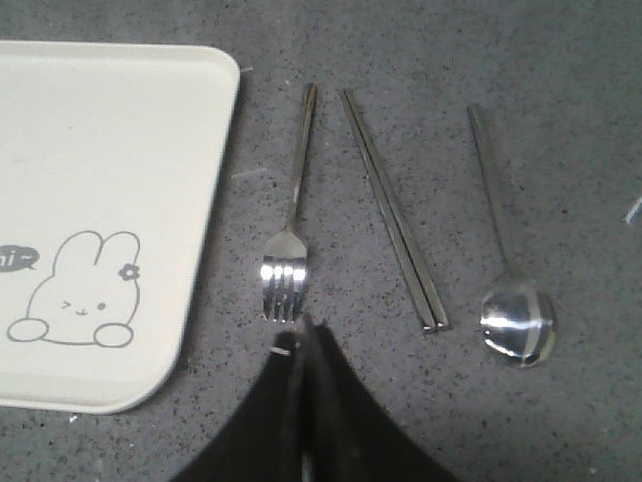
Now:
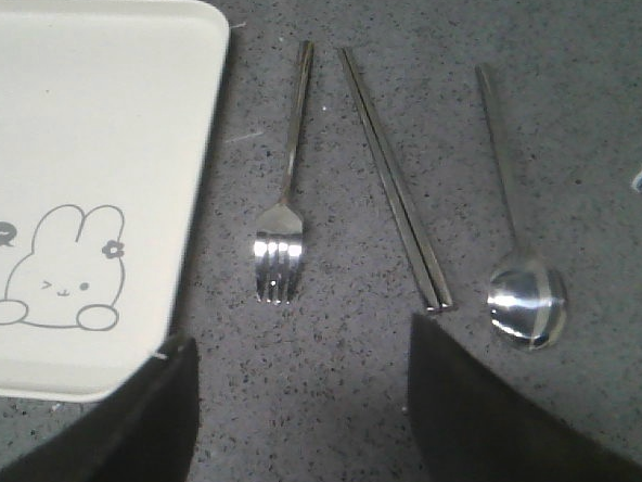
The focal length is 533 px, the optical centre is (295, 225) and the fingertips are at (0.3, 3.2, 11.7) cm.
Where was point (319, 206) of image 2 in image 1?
[322, 233]
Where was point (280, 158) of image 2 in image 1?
[286, 189]
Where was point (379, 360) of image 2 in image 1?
[378, 376]
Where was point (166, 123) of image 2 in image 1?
[180, 157]
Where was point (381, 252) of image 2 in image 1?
[380, 275]
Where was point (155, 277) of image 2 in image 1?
[168, 298]
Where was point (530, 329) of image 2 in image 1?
[522, 348]
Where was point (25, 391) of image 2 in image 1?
[45, 403]
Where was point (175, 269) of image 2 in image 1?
[187, 291]
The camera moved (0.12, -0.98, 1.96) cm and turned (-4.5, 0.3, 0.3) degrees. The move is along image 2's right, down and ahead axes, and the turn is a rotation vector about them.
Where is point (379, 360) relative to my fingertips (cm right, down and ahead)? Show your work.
Same point in image 1: (378, 376)
Lens distortion: small
Corrected for the turn = (378, 376) rotated by (4.5, -0.3, -0.3) degrees = (374, 331)
Disparity in y = 331 - 360 = -29 px
Pixels from centre = 331 - 225 = 106 px
Depth = (focal length * move down - pixels from centre * move ahead) / disparity = (533 * (-0.98) - 106 * 1.96) / (-29) = (-522.34 - 207.76) / (-29) = -730.1 / (-29) = 25.2 cm
Right of the camera = (x - centre x) * depth / focal length = (379 - 295) * 25.2 / 533 = 4.0 cm
Down from the camera = (y - centre y) * depth / focal length = (360 - 225) * 25.2 / 533 = 6.4 cm
Offset = (right, down, depth) - fingertips = (4.0, 6.4, 25.2) - (0.3, 3.2, 11.7) = (3.7, 3.2, 13.5) cm
Would closing now pinch that exact spot? no
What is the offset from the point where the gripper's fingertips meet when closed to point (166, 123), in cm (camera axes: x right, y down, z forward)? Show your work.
Same point in image 1: (180, 157)
Lens distortion: small
Corrected for the turn = (180, 157) rotated by (4.5, -0.3, -0.3) degrees = (175, 114)
Disparity in x = 175 - 166 = 9 px, too small to triangulate
Estimated depth: about 32.6 cm
Right of the camera = (x - centre x) * depth / focal length = (166 - 295) * 32.6 / 533 = -7.9 cm
Down from the camera = (y - centre y) * depth / focal length = (123 - 225) * 32.6 / 533 = -6.2 cm
Offset = (right, down, depth) - fingertips = (-7.9, -6.2, 32.6) - (0.3, 3.2, 11.7) = (-8.2, -9.4, 20.9) cm
Would closing now pinch that exact spot? no
